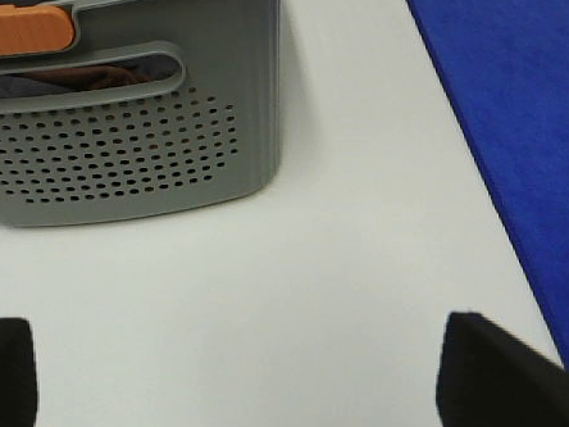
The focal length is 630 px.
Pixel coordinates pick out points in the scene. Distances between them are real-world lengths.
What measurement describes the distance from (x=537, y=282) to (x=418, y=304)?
0.241 feet

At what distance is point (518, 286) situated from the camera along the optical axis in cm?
41.8

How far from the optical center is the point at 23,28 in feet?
0.983

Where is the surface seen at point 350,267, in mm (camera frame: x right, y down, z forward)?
(44, 36, 429)

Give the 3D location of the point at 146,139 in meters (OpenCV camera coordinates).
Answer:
(-0.086, -0.046, 0.387)

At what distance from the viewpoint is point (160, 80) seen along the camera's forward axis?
390 mm

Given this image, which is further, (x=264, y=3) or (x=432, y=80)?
(x=432, y=80)

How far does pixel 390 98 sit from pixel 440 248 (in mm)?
153

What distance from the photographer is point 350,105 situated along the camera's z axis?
0.528m

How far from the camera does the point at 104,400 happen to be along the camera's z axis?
0.373 metres

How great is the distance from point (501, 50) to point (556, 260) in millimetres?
219

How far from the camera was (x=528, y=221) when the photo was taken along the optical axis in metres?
0.450

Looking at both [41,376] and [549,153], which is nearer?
[41,376]

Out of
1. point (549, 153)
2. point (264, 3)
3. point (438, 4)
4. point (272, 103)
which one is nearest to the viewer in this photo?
point (264, 3)

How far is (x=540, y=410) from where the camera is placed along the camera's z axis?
91 millimetres

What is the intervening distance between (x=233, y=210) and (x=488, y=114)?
0.220 m

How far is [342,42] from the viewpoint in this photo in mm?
581

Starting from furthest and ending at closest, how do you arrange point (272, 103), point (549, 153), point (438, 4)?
point (438, 4), point (549, 153), point (272, 103)

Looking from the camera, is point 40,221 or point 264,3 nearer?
point 264,3

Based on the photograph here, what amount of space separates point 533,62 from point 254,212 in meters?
0.281

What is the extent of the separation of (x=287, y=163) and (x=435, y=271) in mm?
138

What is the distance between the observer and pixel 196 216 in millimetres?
458

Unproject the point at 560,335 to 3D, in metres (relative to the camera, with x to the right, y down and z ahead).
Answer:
(0.159, 0.070, 0.386)
